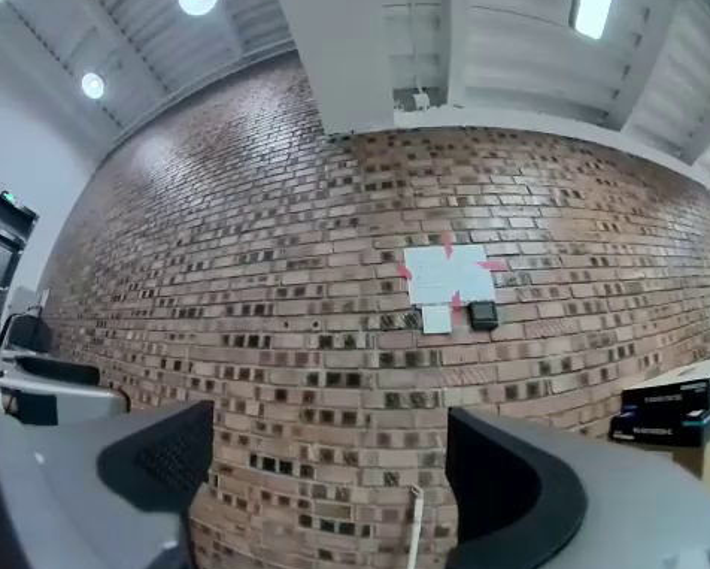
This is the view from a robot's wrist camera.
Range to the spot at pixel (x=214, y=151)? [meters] About 1.428 m
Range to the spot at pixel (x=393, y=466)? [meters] About 0.549 m
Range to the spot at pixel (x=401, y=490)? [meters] About 0.513 m
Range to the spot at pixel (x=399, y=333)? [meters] About 0.712 m
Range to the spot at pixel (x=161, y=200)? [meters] About 1.315 m
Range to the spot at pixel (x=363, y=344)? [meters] About 0.715 m
